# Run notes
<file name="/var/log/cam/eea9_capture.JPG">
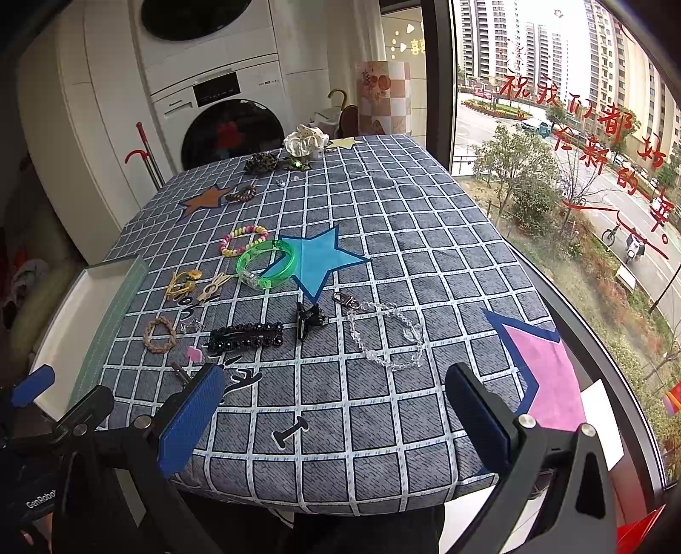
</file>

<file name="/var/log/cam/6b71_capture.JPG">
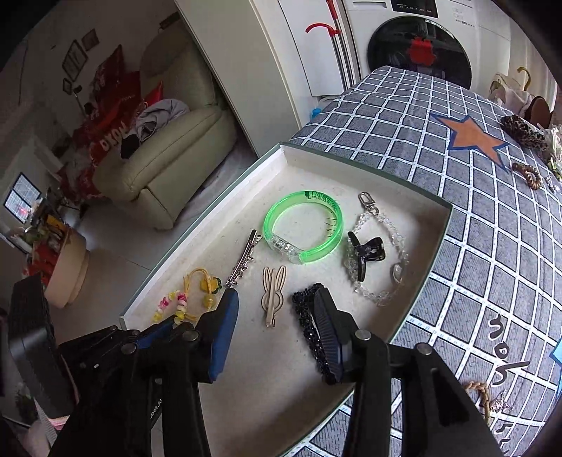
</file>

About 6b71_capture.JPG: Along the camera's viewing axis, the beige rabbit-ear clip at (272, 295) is 18.2 centimeters out.
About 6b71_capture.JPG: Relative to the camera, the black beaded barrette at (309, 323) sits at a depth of 15.8 centimeters.
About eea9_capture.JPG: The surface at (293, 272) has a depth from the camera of 30.8 centimeters.
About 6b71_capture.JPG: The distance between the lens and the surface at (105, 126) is 115.8 centimeters.
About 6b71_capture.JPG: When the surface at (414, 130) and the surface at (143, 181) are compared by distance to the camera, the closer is the surface at (414, 130).
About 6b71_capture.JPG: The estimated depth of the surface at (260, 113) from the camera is 79.4 centimeters.
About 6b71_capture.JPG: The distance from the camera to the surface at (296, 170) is 26.0 centimeters.
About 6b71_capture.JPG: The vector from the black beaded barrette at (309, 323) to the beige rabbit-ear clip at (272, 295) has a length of 4.1 centimeters.
